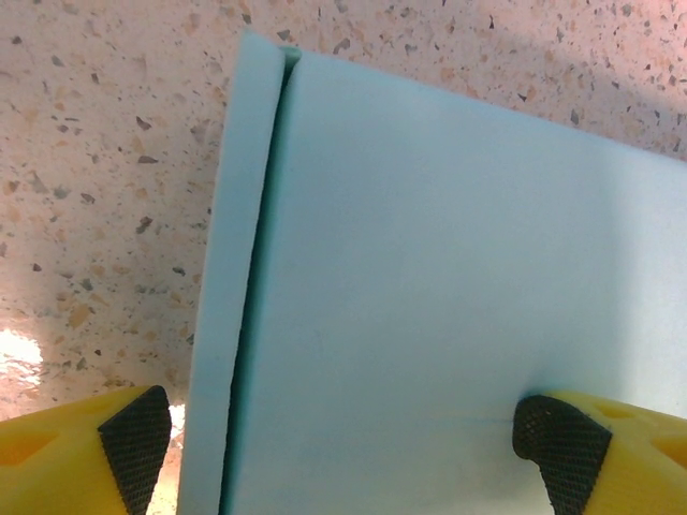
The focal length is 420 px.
With respect to the gripper tips, the lateral displacement of the light-blue paper box at (429, 300) is 1.5 cm right.
